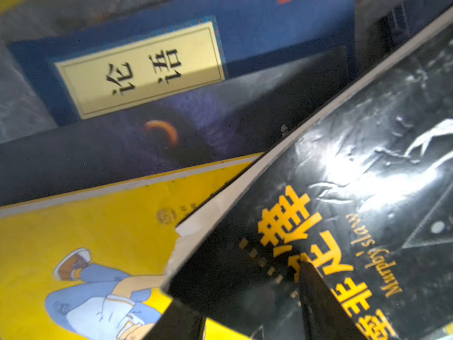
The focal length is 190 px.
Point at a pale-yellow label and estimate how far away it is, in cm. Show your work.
Location: (113, 79)
Edges: (68, 91), (218, 51)
Apparent span = √((218 − 68)² + (91 − 51)²) = 155 px
Real span ≈ 9.9 cm
Distance = focal length × real span / apparent span = 190 × 9.9 / 155 = 12.1 cm
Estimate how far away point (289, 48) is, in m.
0.118
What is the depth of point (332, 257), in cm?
9.1
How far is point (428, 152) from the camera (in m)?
0.080
